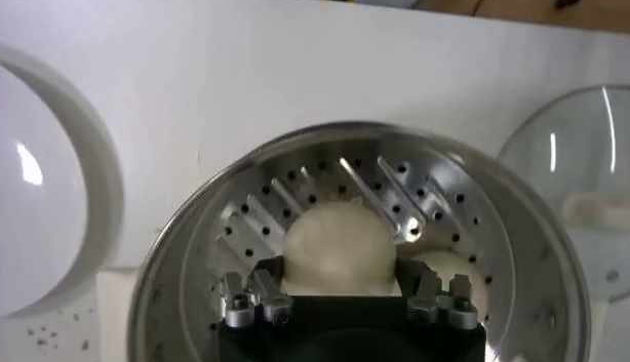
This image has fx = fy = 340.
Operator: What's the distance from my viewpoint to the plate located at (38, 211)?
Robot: 408 millimeters.
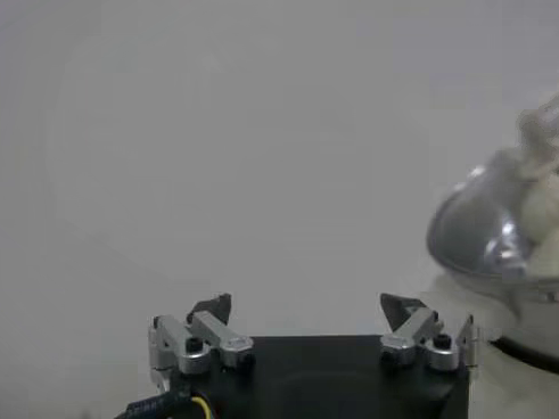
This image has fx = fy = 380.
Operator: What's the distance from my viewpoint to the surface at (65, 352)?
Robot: 638 millimeters.
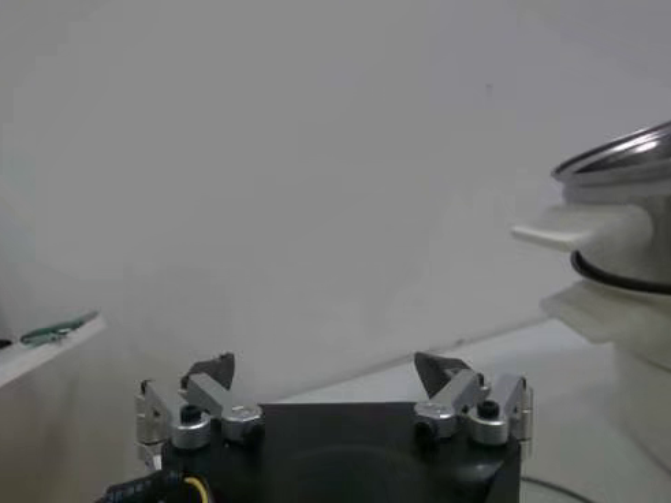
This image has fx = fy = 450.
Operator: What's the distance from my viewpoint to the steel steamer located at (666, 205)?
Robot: 244 millimeters.
